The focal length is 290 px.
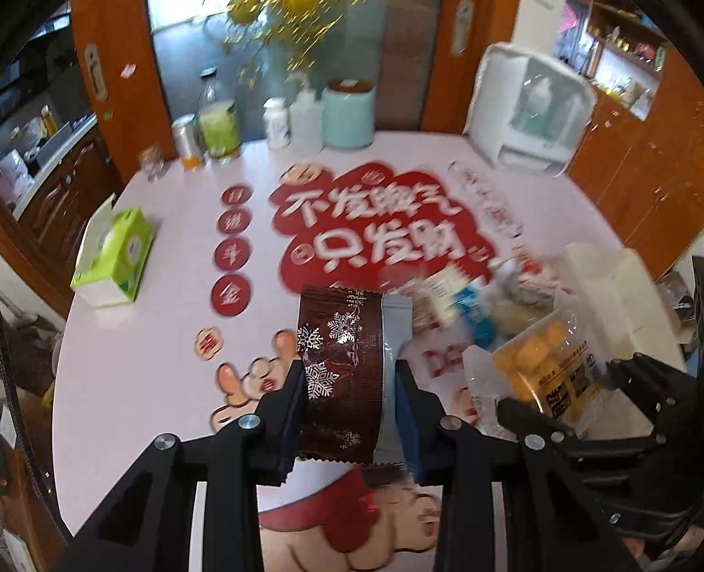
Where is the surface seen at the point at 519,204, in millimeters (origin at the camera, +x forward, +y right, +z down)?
(473, 327, -161)

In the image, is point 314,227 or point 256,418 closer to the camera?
point 256,418

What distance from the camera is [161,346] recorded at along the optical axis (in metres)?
0.276

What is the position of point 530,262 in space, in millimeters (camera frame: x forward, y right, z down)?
(292, 213, -30)

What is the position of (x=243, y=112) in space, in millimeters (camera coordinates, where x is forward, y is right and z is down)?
(498, -229, -376)

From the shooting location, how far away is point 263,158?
0.499m

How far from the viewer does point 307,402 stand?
0.103 meters

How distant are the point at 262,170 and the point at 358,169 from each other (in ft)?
0.573

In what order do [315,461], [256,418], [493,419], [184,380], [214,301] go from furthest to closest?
1. [214,301]
2. [184,380]
3. [315,461]
4. [493,419]
5. [256,418]

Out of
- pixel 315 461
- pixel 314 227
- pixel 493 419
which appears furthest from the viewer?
pixel 314 227

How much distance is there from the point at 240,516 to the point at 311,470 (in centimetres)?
21.7

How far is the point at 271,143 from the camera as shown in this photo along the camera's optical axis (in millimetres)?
513

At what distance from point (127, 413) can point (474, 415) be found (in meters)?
0.384

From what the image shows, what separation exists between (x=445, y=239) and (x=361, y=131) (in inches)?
11.01

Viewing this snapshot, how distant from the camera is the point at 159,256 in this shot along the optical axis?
0.350m

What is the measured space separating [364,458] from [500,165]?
638 mm

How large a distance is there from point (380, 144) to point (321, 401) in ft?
1.862

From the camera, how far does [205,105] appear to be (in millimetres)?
393

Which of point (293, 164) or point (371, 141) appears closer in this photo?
point (293, 164)

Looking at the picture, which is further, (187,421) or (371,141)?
(371,141)

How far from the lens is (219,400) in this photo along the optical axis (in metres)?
0.250

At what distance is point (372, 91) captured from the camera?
45.0cm

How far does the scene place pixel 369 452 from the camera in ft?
0.330
